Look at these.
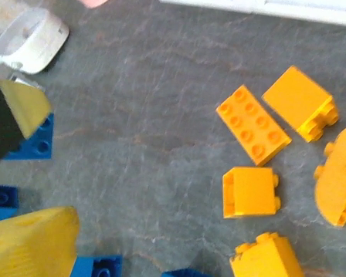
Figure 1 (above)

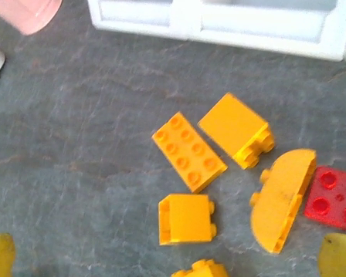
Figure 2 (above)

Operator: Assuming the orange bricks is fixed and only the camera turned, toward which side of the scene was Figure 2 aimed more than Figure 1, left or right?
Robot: Right
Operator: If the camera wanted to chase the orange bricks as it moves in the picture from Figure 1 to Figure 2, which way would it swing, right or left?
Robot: Left
